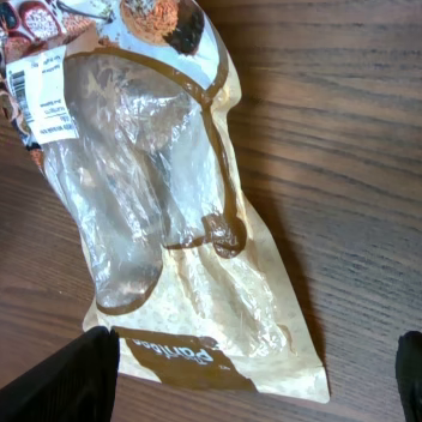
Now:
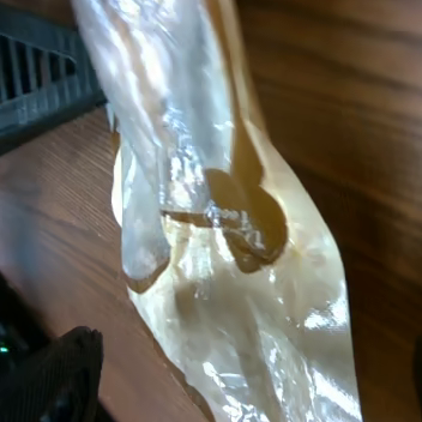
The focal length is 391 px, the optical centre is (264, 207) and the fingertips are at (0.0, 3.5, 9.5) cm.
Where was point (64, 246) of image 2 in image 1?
[13, 310]
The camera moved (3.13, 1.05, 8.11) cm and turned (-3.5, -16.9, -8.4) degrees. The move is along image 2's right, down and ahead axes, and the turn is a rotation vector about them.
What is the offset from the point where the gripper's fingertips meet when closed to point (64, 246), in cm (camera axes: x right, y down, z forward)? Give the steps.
Same point in image 1: (13, 310)
Lens distortion: small
Corrected for the turn = (13, 310) rotated by (3.5, 16.9, 8.4) degrees = (146, 249)
Parallax in x = 146 − 64 = 82 px
Pixels from centre = 146 − 264 = -118 px
Depth = (focal length × move right − pixels from centre × move ahead) / parallax = (391 × 3.13 − (-118) × 8.11) / 82 = (1223.83 − (-956.98)) / 82 = 2180.81 / 82 = 26.6 cm
Right of the camera ≈ -13.8 cm
Down from the camera ≈ 2.7 cm
From the fingertips = (right, down, depth) − fingertips = (-13.8, 2.7, 26.6) − (0.0, 3.5, 9.5) = (-13.8, -0.8, 17.1) cm
Between the fingers? no
